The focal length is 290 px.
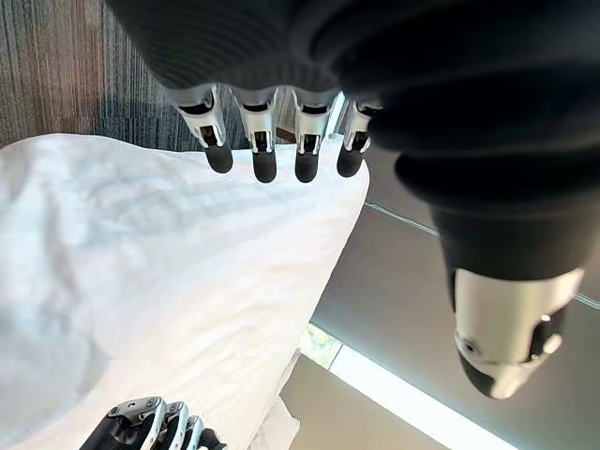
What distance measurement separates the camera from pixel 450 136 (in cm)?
6.1

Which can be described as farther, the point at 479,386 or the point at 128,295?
the point at 128,295

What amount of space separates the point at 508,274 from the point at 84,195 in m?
0.339

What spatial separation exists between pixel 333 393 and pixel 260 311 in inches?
48.47

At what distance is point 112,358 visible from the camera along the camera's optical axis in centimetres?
25.9

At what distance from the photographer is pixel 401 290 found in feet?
4.892

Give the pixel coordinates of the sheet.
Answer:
(170, 272)

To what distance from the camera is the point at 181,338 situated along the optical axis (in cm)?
33.0

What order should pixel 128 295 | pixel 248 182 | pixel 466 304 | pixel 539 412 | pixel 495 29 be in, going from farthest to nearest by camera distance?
pixel 539 412
pixel 248 182
pixel 128 295
pixel 466 304
pixel 495 29

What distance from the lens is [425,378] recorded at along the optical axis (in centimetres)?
157.0

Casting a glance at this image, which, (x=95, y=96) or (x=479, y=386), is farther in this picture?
(x=95, y=96)

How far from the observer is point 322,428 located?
1416mm

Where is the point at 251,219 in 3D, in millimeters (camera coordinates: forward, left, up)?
(437, 82, 33)

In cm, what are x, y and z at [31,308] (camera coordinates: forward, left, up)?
(21.4, 20.2, -4.9)

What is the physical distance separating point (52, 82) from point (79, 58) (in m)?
0.071

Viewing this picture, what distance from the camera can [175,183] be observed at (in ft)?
1.206

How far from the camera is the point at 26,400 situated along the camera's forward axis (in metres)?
0.210

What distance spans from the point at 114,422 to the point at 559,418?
6.397ft
